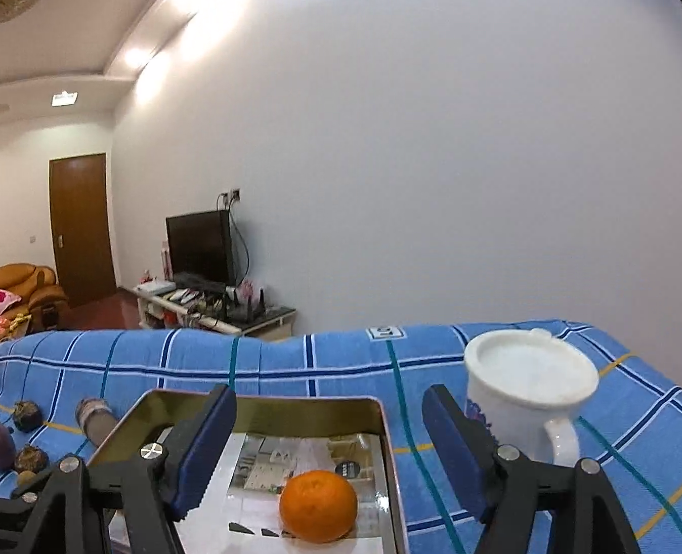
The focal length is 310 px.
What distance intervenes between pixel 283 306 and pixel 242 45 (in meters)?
1.687

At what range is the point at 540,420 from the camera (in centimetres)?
13.6

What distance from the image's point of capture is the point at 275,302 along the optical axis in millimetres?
1695

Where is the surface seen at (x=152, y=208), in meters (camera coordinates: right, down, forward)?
(-1.761, -0.686, 2.499)

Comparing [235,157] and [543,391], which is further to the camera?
[235,157]

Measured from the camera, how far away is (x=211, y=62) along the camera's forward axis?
1.694 meters

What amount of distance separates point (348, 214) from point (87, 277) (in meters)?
3.925

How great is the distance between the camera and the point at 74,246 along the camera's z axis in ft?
9.863

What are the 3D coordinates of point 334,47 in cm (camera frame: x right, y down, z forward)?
(-1.8, -109.3, 117.8)

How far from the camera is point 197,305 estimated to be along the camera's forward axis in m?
1.633

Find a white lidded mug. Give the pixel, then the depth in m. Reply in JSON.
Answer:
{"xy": [532, 383], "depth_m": 0.157}

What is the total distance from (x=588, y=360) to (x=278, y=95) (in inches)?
67.06

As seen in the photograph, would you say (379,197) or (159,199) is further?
(159,199)

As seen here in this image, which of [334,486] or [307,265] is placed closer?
[334,486]

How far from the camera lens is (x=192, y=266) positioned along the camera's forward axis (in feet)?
6.275

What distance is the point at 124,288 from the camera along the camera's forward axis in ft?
11.473

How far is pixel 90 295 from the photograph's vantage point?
323.7cm

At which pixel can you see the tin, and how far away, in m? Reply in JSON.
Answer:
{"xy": [274, 402], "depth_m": 0.226}

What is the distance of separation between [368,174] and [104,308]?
3608 mm
